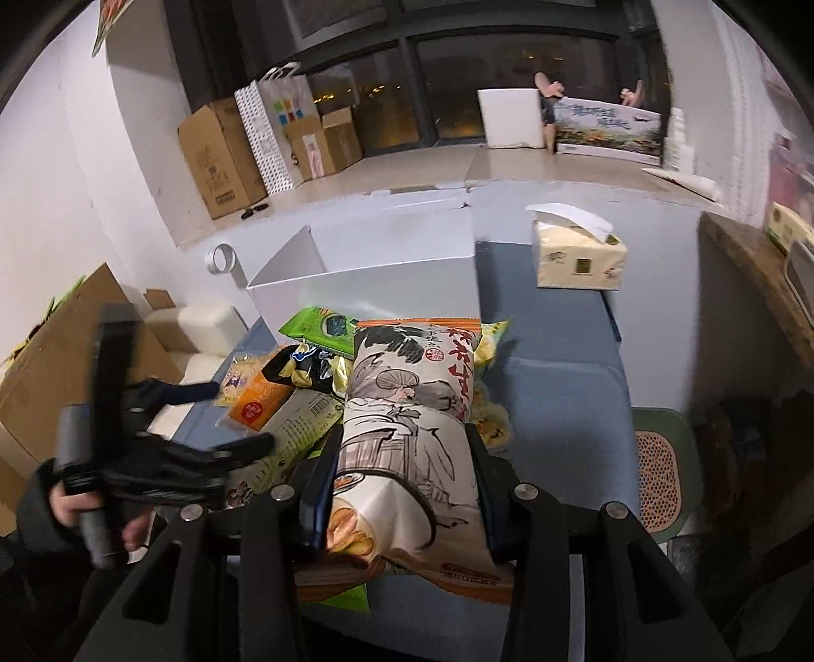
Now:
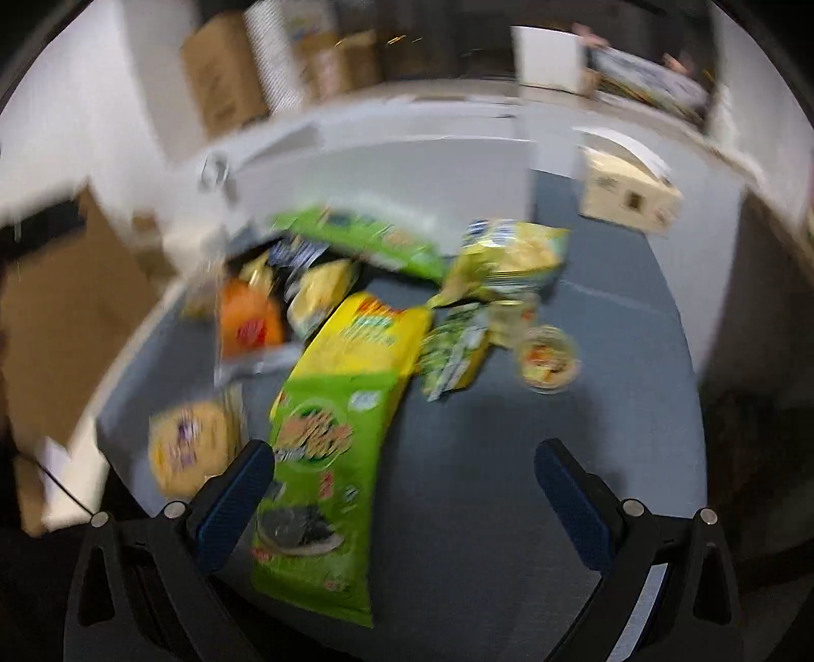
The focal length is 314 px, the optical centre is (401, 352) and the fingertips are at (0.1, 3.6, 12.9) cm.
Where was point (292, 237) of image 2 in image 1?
[301, 343]
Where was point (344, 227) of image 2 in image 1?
[339, 333]
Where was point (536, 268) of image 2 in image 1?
[474, 361]
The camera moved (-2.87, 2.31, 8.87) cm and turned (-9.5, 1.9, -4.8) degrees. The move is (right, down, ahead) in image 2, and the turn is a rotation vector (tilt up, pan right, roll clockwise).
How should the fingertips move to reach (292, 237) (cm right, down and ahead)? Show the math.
Match in image 1: (301, 343)
Lens distortion: too large to triangulate
Estimated depth: about 22.6 cm
Right of the camera: about -8.6 cm
Down from the camera: about -9.1 cm
Offset = (right, down, depth) - fingertips = (-8.6, -9.1, 22.6) - (0.1, 3.6, 12.9) = (-8.7, -12.7, 9.7) cm
Would closing now pinch that exact spot? no
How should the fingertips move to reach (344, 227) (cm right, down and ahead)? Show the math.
Match in image 1: (339, 333)
Lens distortion: too large to triangulate
Estimated depth: about 23.5 cm
Right of the camera: about -4.6 cm
Down from the camera: about -10.1 cm
Offset = (right, down, depth) - fingertips = (-4.6, -10.1, 23.5) - (0.1, 3.6, 12.9) = (-4.7, -13.7, 10.6) cm
Would closing now pinch that exact spot? no
